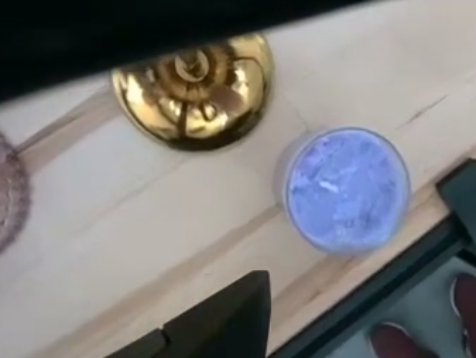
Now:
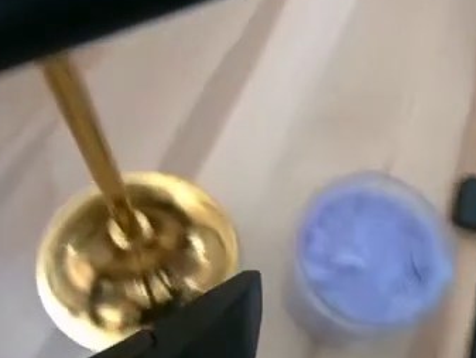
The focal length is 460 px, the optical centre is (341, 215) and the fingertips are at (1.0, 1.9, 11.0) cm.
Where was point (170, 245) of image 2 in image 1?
[219, 79]
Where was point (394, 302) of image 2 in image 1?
[337, 228]
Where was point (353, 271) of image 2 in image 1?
[325, 192]
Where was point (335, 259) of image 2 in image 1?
[318, 178]
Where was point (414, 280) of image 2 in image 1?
[362, 223]
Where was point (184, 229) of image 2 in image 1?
[232, 64]
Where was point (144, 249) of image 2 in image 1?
[202, 84]
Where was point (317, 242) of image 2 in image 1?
[315, 157]
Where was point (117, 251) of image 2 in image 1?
[180, 79]
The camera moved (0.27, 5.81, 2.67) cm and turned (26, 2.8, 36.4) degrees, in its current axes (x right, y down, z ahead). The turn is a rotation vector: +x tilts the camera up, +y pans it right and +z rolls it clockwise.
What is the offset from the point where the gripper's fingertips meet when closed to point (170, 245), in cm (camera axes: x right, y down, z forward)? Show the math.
In image 1: (219, 79)
Lens distortion: small
Without the rotation = (219, 79) rotated by (-26, -2.8, -36.4) degrees = (202, 387)
Parallax in y = 387 - 245 = 142 px
Pixels from centre = 387 - 215 = 172 px
Depth = (focal length * move down - pixels from centre * move ahead) / parallax = (460 * 5.81 - 172 * 2.67) / 142 = (2672.6 - 459.24) / 142 = 2213.36 / 142 = 15.6 cm
Right of the camera = (x - centre x) * depth / focal length = (170 - 341) * 15.6 / 460 = -5.8 cm
Down from the camera = (y - centre y) * depth / focal length = (245 - 215) * 15.6 / 460 = 1.0 cm
From the fingertips = (right, down, depth) - fingertips = (-5.8, 1.0, 15.6) - (1.0, 1.9, 11.0) = (-6.8, -0.9, 4.6) cm
Would the fingertips close on that exact spot? no
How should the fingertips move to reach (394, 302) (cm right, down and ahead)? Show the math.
In image 1: (337, 228)
Lens distortion: small
Without the rotation = (337, 228) rotated by (-26, -2.8, -36.4) degrees = (394, 447)
Parallax in y = 447 - 302 = 145 px
Pixels from centre = 447 - 215 = 232 px
Depth = (focal length * move down - pixels from centre * move ahead) / parallax = (460 * 5.81 - 232 * 2.67) / 145 = (2672.6 - 619.44) / 145 = 2053.16 / 145 = 14.2 cm
Right of the camera = (x - centre x) * depth / focal length = (394 - 341) * 14.2 / 460 = 1.6 cm
Down from the camera = (y - centre y) * depth / focal length = (302 - 215) * 14.2 / 460 = 2.7 cm
From the fingertips = (right, down, depth) - fingertips = (1.6, 2.7, 14.2) - (1.0, 1.9, 11.0) = (0.6, 0.8, 3.2) cm
Would the fingertips close on that exact spot? no
